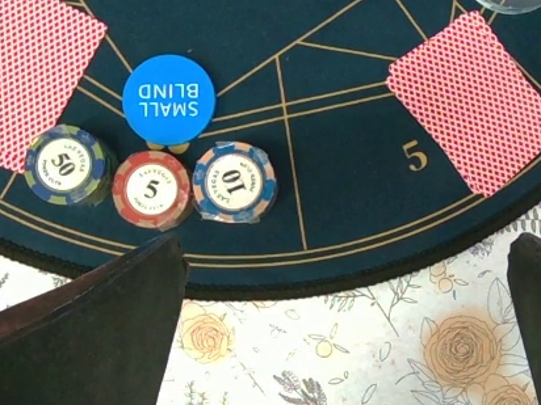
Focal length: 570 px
[request] Does the red-backed card at <456, 81> have to shift right or left so it's in the horizontal middle of the photo?
[reply] Left
[request] Seen in the photo, is the blue SMALL BLIND disc at <170, 91> positioned left or right of the red-backed card at <456, 81>?
[reply] Left
[request] Is the red-backed card at <456, 81> too wide for the jaws at an opening of 20 cm? (yes/no)
[reply] No
